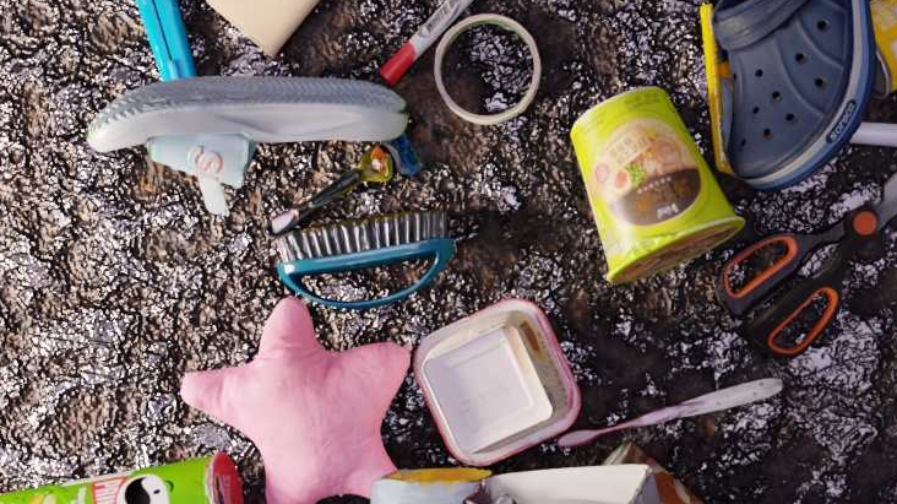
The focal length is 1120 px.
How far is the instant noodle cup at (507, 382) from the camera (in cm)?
86.3
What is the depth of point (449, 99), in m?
0.898
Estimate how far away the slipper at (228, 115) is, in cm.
88.3
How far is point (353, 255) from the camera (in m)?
0.873
